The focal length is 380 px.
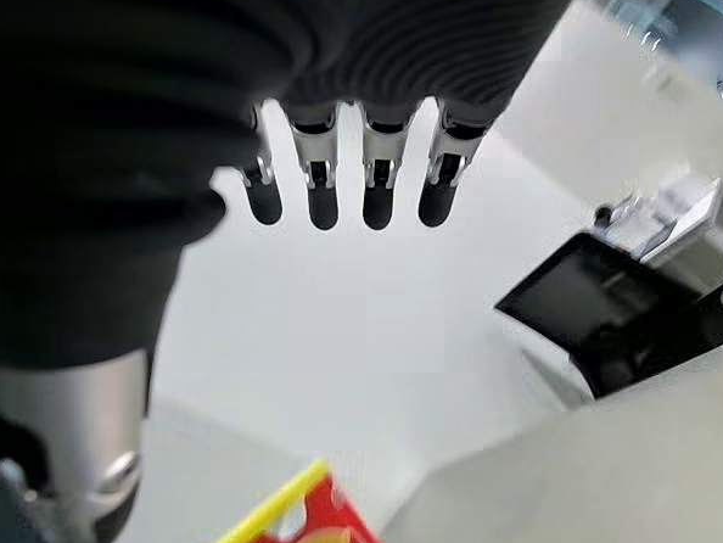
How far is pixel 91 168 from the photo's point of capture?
0.049 metres

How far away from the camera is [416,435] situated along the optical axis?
86.7 centimetres

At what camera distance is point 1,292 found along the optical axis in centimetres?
5.0

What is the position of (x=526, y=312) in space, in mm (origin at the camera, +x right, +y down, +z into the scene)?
(490, 123, 1159)

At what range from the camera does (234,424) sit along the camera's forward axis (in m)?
0.717

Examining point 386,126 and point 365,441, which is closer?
point 386,126

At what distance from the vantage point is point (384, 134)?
0.464 feet

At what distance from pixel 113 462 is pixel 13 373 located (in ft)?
0.073

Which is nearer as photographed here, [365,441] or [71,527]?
[71,527]

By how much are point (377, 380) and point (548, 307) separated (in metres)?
0.548

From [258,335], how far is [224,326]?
0.249 ft

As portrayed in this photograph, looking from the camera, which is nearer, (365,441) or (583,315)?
(365,441)

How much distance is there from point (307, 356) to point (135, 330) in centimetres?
83.5

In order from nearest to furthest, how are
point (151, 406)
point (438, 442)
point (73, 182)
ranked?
point (73, 182), point (151, 406), point (438, 442)

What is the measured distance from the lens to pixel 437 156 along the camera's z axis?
0.144m

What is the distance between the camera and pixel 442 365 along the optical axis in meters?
1.019

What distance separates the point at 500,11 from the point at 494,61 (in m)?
0.011

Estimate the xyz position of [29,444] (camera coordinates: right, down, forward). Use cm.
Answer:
(-5.3, 2.8, 5.8)

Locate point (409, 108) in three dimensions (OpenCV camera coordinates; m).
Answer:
(0.013, -0.046, 0.112)

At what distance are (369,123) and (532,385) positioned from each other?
1155mm

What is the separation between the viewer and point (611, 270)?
94.2 centimetres

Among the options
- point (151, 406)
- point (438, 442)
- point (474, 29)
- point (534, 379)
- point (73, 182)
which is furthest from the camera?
point (534, 379)

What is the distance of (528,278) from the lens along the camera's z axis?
1.069 meters
